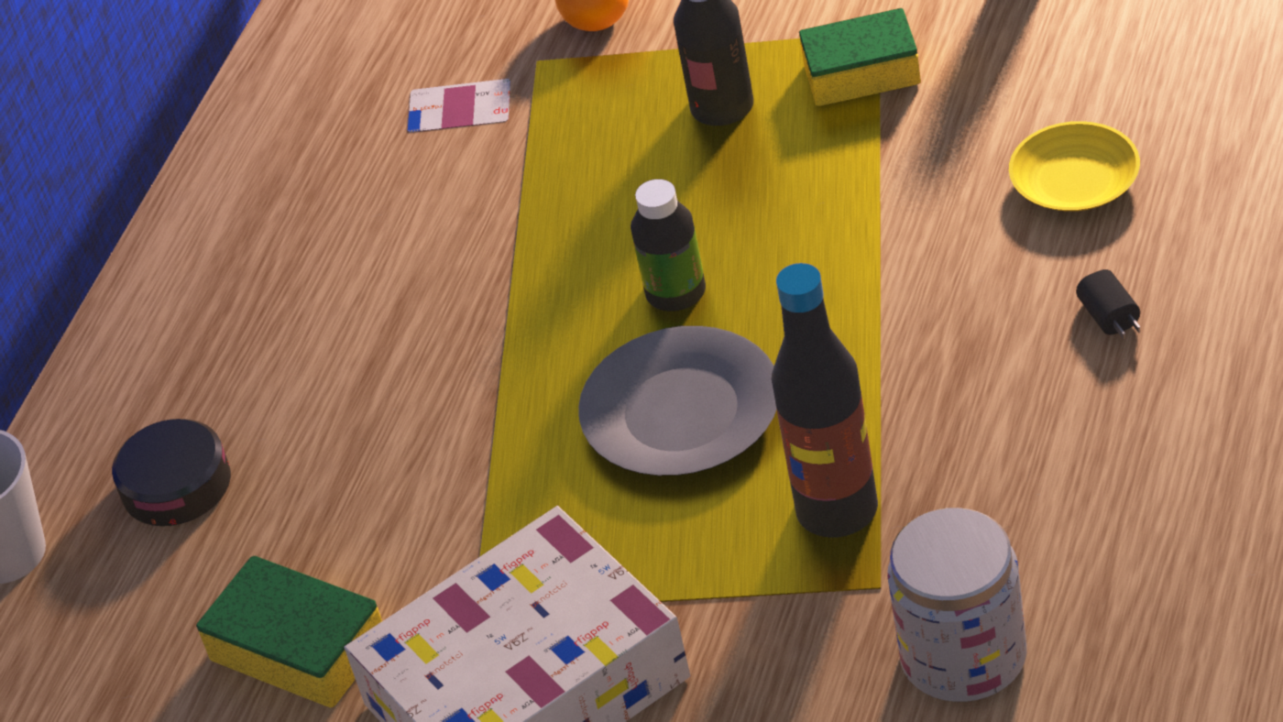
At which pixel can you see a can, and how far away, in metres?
(171,472), 2.325 metres

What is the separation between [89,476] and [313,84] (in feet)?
1.501

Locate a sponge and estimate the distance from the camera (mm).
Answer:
[287,629], 2192 mm

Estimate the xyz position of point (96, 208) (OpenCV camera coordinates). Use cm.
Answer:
(-49.0, -13.7, 279.8)

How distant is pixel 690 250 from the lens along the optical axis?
7.798ft

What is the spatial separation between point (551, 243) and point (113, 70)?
537 millimetres

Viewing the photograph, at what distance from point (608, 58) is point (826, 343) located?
597 mm

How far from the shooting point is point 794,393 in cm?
212.7

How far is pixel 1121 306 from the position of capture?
2304 millimetres

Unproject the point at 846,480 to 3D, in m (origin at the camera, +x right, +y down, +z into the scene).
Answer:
(0.144, 0.084, 2.184)

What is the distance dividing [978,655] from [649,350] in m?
0.423

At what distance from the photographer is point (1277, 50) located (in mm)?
2512

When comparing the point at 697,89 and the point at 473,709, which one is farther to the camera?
the point at 697,89

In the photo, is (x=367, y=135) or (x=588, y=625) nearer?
(x=588, y=625)

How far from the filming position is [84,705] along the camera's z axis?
222.6cm

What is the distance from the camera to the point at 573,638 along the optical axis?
211.0 centimetres

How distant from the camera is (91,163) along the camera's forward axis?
109.41 inches

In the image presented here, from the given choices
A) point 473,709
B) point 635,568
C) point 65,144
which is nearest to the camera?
point 473,709

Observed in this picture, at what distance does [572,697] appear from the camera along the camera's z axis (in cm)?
208.5
